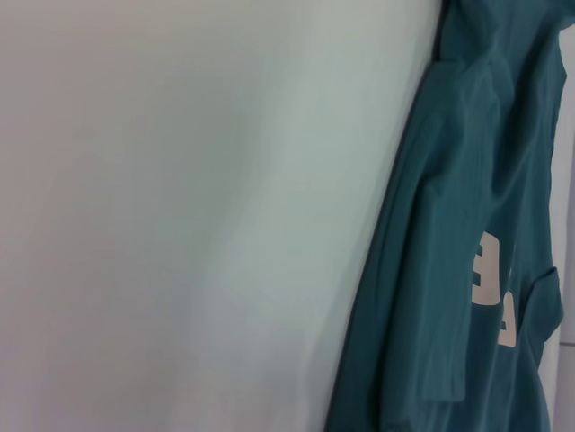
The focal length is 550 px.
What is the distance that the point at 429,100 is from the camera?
0.848 ft

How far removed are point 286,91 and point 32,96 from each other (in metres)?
0.085

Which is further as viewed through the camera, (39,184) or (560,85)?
(560,85)

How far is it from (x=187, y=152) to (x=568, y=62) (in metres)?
0.933

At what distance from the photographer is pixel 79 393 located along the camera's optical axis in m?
0.106

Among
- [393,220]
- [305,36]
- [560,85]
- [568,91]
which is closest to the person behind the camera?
[305,36]

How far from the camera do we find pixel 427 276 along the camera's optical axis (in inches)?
9.03

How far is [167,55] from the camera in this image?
12.2cm

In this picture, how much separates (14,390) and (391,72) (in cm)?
19.5

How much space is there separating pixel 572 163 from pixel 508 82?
0.701 metres

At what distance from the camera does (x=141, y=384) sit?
0.391 ft

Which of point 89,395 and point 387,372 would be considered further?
point 387,372

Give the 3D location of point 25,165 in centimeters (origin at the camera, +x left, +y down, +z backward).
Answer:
(4.4, -0.9, -9.5)

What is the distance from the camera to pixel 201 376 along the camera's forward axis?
0.136 meters

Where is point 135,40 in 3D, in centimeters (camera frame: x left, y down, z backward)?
(3.0, -3.7, -11.5)

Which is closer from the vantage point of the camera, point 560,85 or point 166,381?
point 166,381

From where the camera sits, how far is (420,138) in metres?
0.249

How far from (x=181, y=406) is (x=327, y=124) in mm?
104

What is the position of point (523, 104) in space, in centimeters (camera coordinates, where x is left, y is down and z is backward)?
(-19.7, -9.4, -45.1)

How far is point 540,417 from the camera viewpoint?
0.484 m

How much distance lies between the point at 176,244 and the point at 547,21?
1.902 ft

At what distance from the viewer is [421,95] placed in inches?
10.33

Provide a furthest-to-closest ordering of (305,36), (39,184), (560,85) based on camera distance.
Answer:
(560,85) > (305,36) > (39,184)
